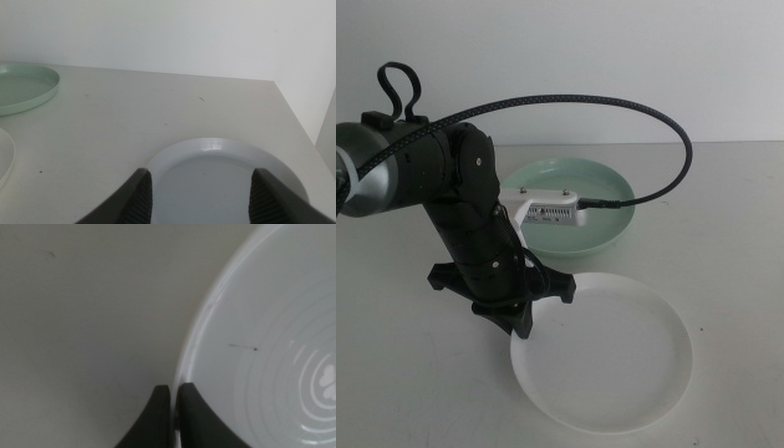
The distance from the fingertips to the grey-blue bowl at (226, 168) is 25.5 centimetres.
